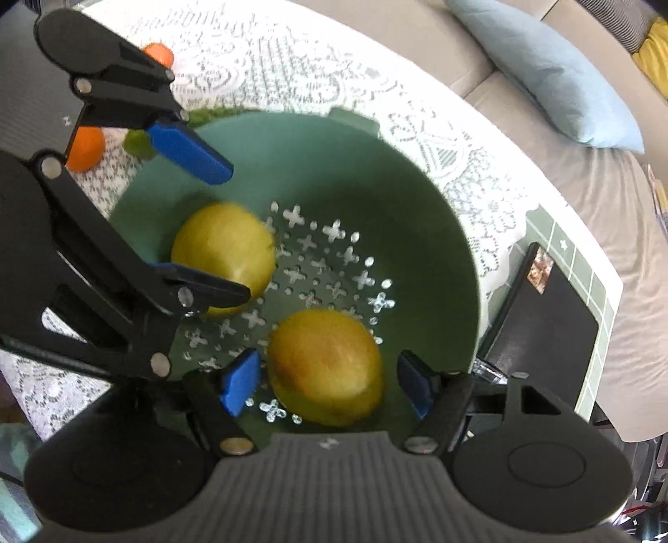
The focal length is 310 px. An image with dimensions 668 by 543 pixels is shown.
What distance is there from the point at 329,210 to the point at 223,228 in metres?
0.087

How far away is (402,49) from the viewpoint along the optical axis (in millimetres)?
377

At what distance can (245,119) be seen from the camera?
15.8cm

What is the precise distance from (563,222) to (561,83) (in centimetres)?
24.7

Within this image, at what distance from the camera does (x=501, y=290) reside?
0.852ft

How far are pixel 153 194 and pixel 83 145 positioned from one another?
0.444 ft

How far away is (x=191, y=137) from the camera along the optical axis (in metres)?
0.130

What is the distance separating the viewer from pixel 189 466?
46 millimetres

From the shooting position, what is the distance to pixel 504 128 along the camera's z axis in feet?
1.214

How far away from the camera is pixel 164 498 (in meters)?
0.037

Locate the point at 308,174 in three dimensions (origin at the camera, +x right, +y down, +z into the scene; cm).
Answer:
(-1.4, -7.1, 20.0)

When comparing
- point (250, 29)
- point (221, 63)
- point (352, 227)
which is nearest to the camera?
point (352, 227)

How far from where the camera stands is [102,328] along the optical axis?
2.71 inches

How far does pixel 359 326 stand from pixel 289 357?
3.6 centimetres

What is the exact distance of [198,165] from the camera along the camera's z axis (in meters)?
0.147

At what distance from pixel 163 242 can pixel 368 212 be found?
5.29 inches

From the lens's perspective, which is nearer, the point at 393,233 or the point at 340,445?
the point at 340,445

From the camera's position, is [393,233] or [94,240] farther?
[393,233]

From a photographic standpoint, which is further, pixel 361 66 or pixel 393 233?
pixel 361 66

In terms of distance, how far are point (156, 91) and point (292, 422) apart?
0.661 ft

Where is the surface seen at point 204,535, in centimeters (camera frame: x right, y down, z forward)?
(-1.8, 3.6, 3.1)

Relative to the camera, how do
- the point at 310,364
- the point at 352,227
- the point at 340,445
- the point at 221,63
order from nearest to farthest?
the point at 340,445 → the point at 310,364 → the point at 352,227 → the point at 221,63

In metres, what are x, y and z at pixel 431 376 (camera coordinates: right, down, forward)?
(0.035, 0.032, 0.099)
